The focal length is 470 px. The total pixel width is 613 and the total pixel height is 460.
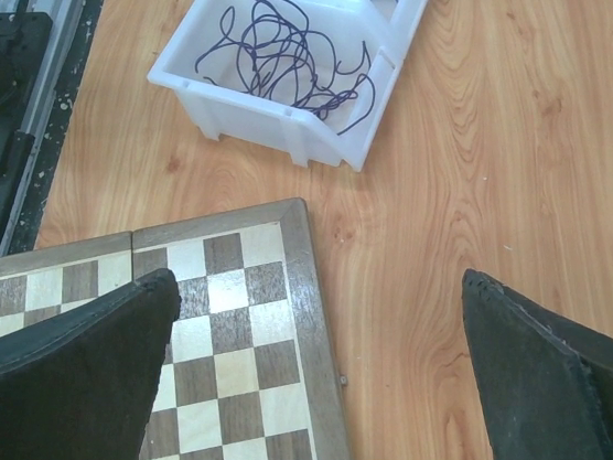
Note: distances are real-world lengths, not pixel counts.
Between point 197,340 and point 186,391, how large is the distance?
36 mm

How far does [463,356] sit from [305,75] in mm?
282

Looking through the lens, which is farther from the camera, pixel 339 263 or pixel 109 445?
pixel 339 263

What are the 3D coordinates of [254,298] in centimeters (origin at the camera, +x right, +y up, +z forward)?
(-3.9, -5.2, 36.3)

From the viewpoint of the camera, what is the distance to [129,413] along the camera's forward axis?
0.384 ft

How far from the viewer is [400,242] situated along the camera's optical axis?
1.277ft

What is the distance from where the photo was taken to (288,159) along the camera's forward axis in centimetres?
43.3

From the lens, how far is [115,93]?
1.593 feet

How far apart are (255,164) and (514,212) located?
23.0 centimetres

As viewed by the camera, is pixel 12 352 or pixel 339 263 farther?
pixel 339 263

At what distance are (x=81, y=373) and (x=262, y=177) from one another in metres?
0.342

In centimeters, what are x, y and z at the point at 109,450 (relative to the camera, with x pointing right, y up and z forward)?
(-4.3, -4.9, 10.7)

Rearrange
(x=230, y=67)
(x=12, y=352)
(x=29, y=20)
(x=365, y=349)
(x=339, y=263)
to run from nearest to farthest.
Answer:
1. (x=12, y=352)
2. (x=365, y=349)
3. (x=339, y=263)
4. (x=230, y=67)
5. (x=29, y=20)

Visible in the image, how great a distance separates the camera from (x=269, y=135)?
15.93 inches

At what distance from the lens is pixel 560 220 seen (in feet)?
1.239

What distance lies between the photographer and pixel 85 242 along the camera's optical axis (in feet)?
1.306

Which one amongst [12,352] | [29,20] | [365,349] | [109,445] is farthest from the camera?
[29,20]

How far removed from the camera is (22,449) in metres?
0.079

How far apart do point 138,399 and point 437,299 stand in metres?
0.287

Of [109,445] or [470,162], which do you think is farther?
[470,162]

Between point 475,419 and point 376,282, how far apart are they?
0.405 ft

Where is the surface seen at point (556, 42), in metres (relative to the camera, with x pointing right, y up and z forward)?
(0.243, 0.182, 0.442)

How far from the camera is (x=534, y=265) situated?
36.8cm
